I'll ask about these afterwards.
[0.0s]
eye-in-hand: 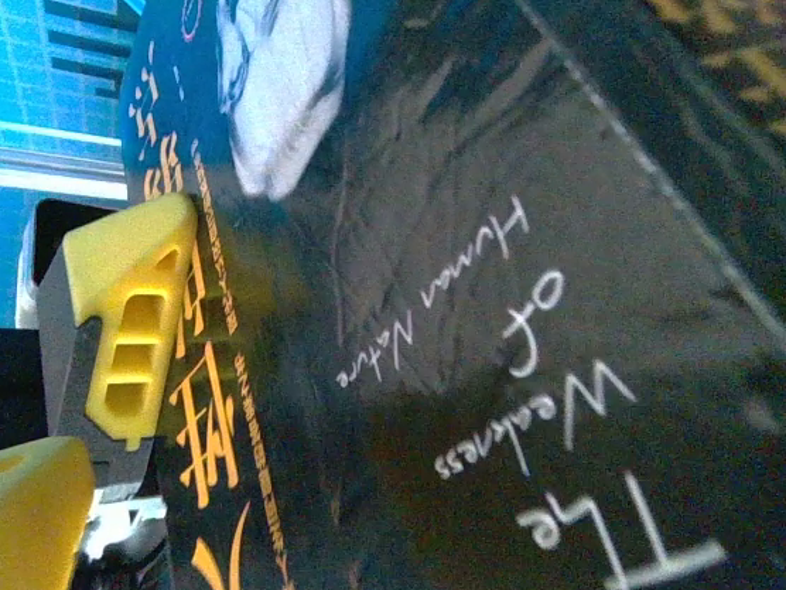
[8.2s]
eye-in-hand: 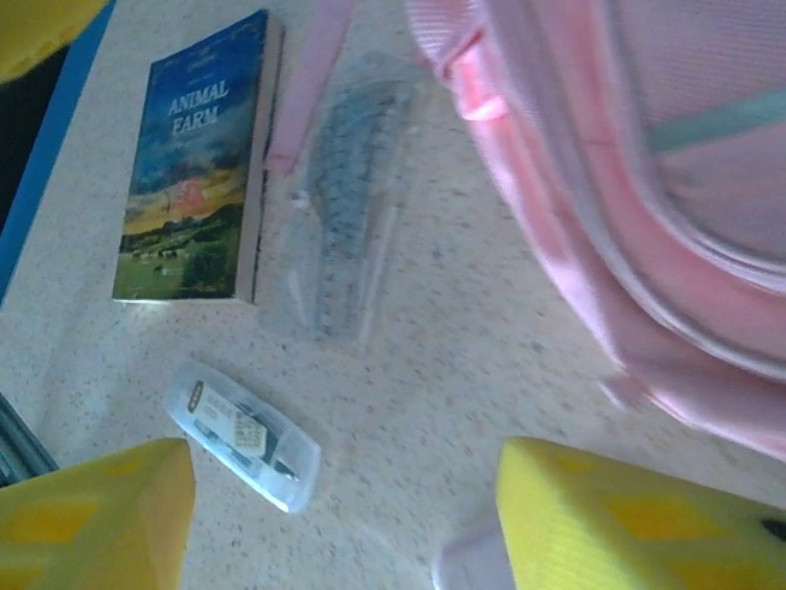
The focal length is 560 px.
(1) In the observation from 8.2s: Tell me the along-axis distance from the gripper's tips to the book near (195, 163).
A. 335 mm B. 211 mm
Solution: A
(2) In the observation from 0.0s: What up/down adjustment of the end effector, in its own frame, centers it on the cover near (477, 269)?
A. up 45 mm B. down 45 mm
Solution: A
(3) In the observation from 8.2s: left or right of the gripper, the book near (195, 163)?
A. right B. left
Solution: B
